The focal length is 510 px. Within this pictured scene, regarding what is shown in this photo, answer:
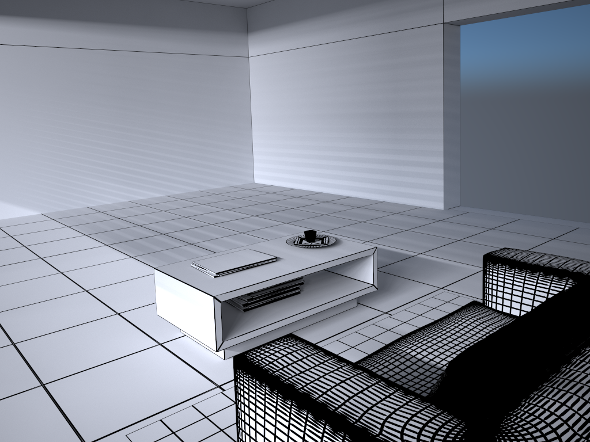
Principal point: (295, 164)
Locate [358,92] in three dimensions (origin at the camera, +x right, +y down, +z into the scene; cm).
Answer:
(88, -99, 703)

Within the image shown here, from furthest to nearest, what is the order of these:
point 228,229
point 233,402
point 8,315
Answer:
point 228,229 → point 8,315 → point 233,402

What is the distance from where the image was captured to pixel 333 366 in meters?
1.41

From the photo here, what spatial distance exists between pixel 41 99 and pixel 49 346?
4781mm

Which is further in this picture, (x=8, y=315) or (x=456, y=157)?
(x=456, y=157)

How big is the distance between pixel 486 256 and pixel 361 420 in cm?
146

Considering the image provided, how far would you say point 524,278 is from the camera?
7.44 ft

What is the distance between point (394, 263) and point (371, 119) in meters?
3.13

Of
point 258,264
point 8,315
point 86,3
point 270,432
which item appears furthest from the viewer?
point 86,3

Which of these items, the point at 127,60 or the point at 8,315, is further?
the point at 127,60

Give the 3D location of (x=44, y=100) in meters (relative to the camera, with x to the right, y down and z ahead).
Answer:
(-3.35, -0.86, 6.77)

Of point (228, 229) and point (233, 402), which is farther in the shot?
point (228, 229)

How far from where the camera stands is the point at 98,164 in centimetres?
729

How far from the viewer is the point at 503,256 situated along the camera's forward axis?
238 centimetres

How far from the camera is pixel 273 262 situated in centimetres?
296

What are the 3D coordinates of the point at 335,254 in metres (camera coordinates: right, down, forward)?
(0.24, 0.54, 3.07)

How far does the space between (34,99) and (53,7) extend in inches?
49.5

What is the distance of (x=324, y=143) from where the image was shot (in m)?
7.65

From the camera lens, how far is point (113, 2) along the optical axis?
7.30 meters

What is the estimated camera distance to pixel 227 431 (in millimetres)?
2016

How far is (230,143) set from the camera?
28.7 ft

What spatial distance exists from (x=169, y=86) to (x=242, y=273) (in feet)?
18.8

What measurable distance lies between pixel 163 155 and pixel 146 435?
245 inches
